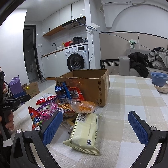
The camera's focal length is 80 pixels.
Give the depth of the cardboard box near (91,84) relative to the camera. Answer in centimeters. 26.5
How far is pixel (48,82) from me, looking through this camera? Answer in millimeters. 2688
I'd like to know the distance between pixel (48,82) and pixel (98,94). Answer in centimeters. 275.9
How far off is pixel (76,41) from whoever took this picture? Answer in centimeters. 218.6
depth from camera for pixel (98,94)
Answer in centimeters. 27.3
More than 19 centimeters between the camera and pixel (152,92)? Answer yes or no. yes
